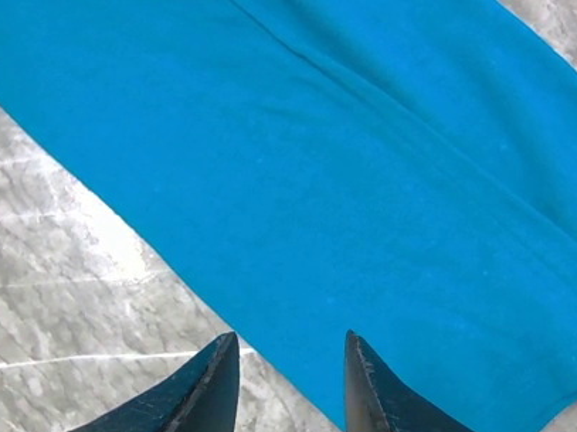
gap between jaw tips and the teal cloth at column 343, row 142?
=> Approximately 5.8 inches.
